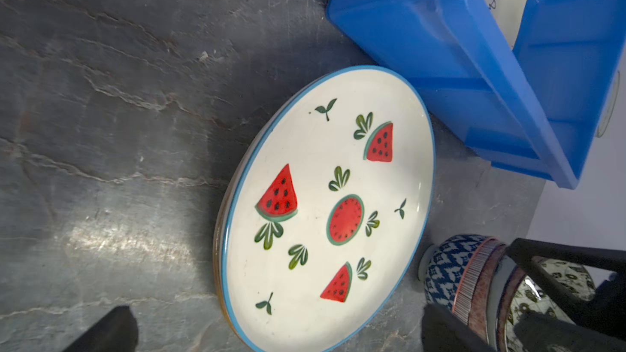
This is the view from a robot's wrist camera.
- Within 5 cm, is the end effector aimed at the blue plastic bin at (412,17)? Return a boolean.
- false
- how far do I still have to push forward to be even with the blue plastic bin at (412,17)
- Close to 11.6 cm.
